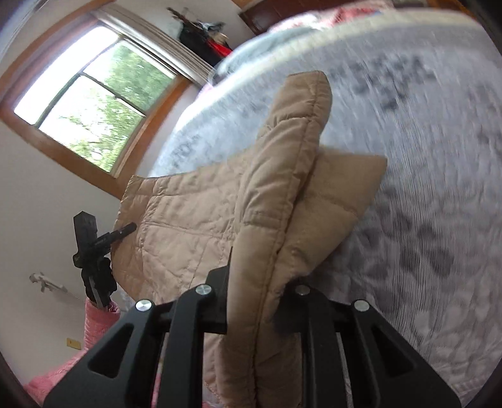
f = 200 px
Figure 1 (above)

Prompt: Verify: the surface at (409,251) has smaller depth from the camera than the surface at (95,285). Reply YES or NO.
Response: YES

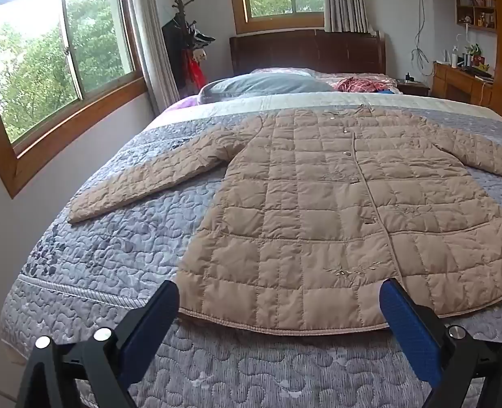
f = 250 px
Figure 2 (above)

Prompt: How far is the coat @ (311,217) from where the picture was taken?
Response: Approximately 12.7 inches

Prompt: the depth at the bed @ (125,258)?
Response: Approximately 13.7 inches

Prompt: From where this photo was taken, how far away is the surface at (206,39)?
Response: Approximately 83.7 inches

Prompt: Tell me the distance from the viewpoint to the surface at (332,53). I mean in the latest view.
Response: Approximately 92.1 inches

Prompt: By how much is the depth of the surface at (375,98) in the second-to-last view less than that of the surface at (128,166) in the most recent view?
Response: 15.3 inches

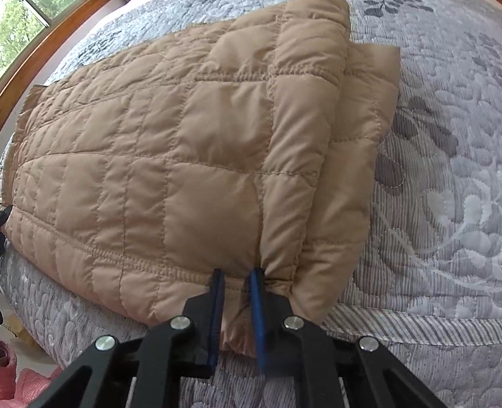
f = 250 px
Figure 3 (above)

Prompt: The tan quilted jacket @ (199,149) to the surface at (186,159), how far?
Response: Approximately 0.4 inches

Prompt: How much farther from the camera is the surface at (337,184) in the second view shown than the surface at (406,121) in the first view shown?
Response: 7.6 inches

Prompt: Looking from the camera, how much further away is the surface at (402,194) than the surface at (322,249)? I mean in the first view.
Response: Approximately 2.6 inches

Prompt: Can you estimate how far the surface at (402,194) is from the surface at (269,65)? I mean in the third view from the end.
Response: Approximately 22.8 inches

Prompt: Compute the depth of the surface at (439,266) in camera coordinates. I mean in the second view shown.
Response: Approximately 8.5 inches

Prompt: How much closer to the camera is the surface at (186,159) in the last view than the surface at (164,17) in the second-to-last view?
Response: 64.8 inches

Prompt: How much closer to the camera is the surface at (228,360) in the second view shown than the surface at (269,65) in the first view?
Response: 12.0 inches

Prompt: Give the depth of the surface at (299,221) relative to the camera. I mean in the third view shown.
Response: Approximately 4.5 inches

